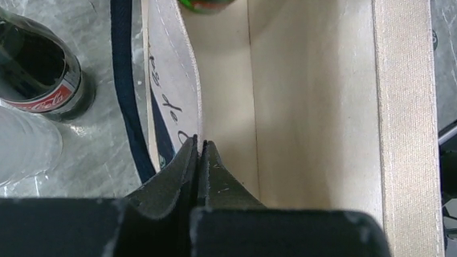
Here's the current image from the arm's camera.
<question>Give the distance from the end effector fingertips to the red-capped cola bottle at <27, 71>. Tell me briefly.</question>
<answer>The Euclidean distance from the gripper fingertips to the red-capped cola bottle at <27, 71> is 11.8cm.</answer>
